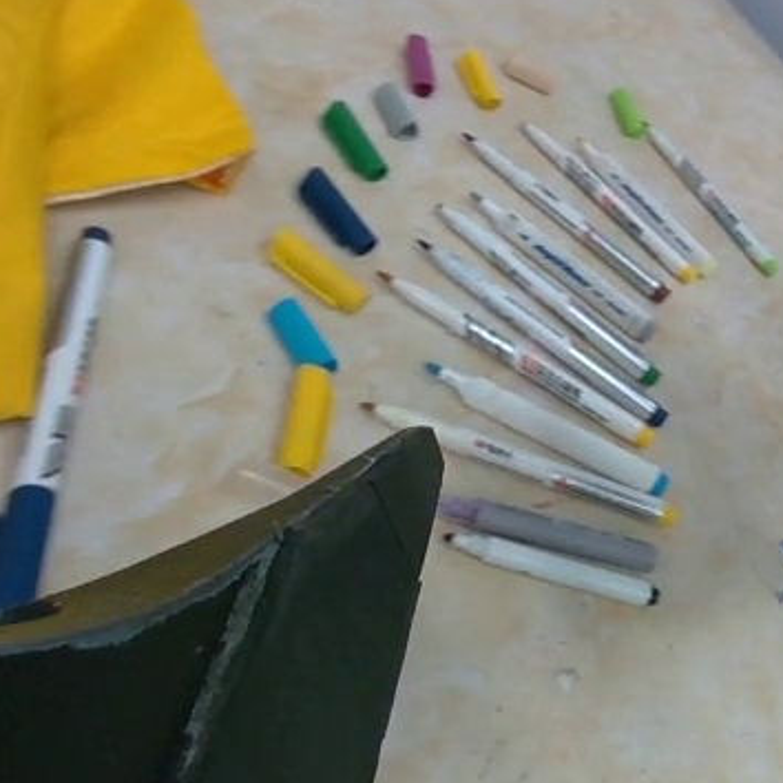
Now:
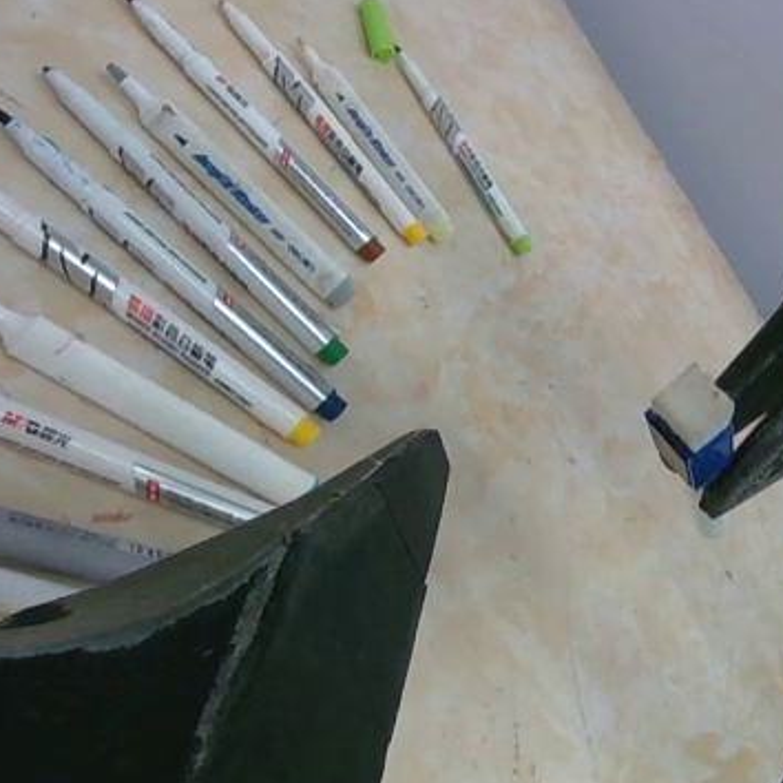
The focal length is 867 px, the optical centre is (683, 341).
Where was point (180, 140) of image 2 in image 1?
[523, 237]
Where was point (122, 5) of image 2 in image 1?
[467, 146]
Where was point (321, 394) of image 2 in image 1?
[651, 408]
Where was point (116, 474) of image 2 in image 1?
[540, 475]
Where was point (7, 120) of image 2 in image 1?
[429, 247]
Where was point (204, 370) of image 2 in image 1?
[573, 399]
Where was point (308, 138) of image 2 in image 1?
[599, 214]
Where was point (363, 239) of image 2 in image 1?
[654, 286]
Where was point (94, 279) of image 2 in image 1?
[499, 347]
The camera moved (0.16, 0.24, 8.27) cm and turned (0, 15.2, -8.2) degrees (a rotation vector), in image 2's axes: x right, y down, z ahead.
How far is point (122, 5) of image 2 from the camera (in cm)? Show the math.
In image 1: (467, 146)
Lens distortion: too large to triangulate
Depth ≈ 32.5 cm
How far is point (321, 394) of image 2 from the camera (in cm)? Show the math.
In image 1: (651, 408)
Lens distortion: small
Without the rotation = (651, 408) rotated by (0, -15.2, 8.2) degrees = (404, 389)
Parallax in x = 404 - 321 = 83 px
Pixels from centre = 404 - 683 = -279 px
Depth = (focal length × move right - pixels from centre × move ahead) / parallax = (867 × 0.16 - (-279) × 8.27) / 83 = (138.72 - (-2307.33)) / 83 = 2446.05 / 83 = 29.5 cm
